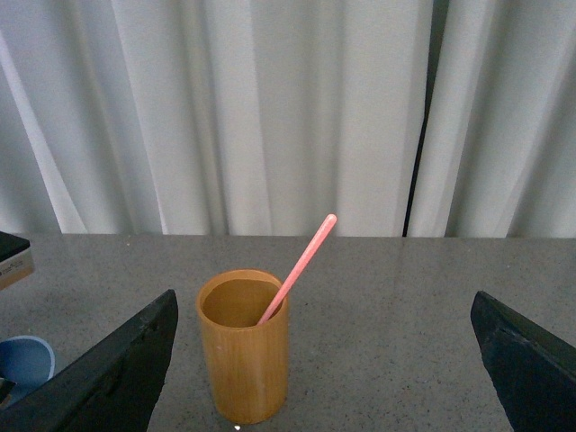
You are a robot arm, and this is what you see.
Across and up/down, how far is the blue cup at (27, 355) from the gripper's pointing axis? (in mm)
It's 247 millimeters left and 199 millimeters down in the gripper's frame.
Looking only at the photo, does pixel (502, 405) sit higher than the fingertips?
No.
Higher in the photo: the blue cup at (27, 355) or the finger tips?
In the photo, the finger tips appear higher than the blue cup at (27, 355).
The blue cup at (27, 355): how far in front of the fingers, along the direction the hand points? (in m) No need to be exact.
0.14 meters or so.
